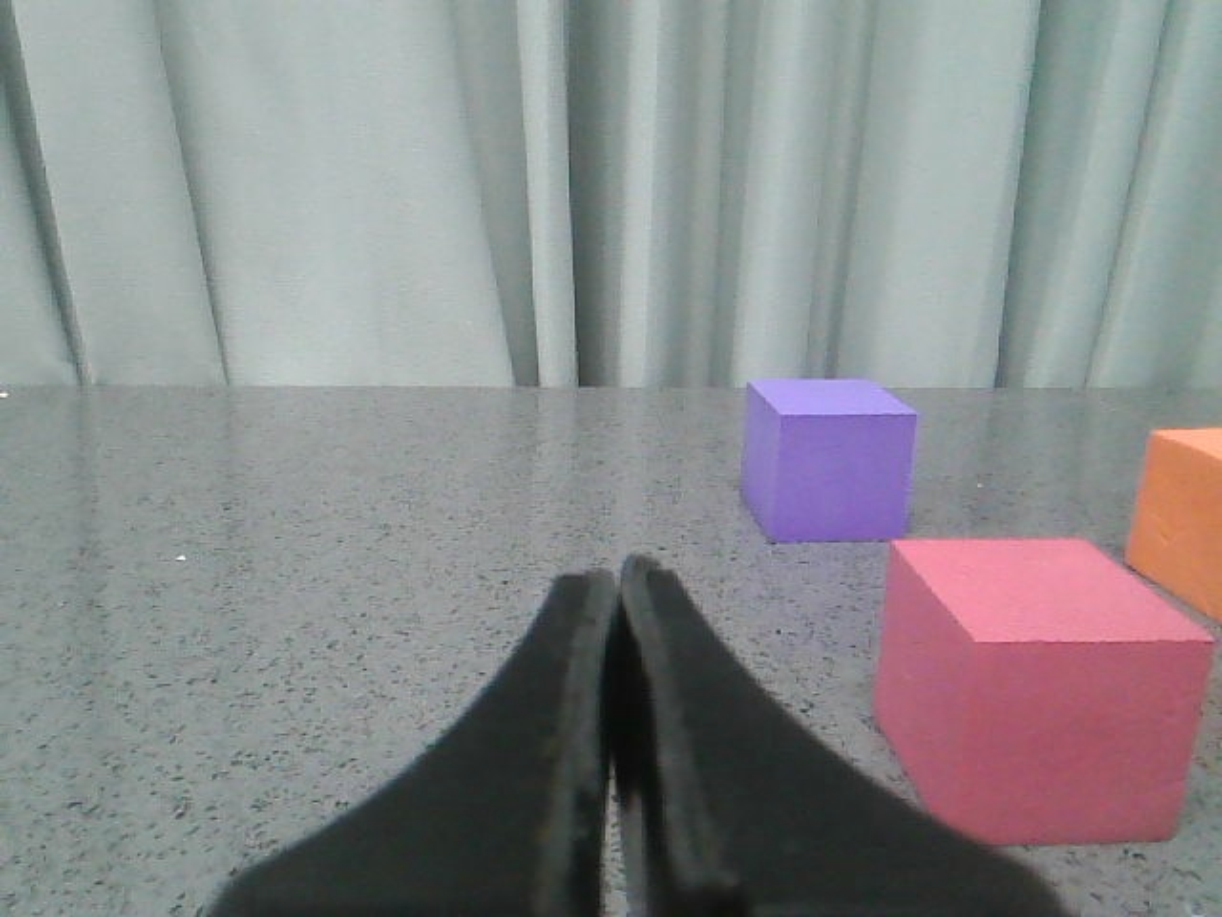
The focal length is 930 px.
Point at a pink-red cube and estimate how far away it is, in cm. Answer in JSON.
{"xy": [1041, 681], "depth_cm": 22.7}
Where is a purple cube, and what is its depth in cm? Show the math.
Location: (825, 461)
Edges: (741, 460), (913, 460)
Span in the image = 913 - 741 = 172 px
Real span ≈ 8.1 cm
Distance from the camera = focal length × real span / span in the image = 930 × 8.1 / 172 = 43.8 cm
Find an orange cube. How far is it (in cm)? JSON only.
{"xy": [1184, 518], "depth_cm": 37.0}
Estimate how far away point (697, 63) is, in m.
0.637
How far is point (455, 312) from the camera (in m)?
0.651
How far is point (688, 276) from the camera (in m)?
0.684
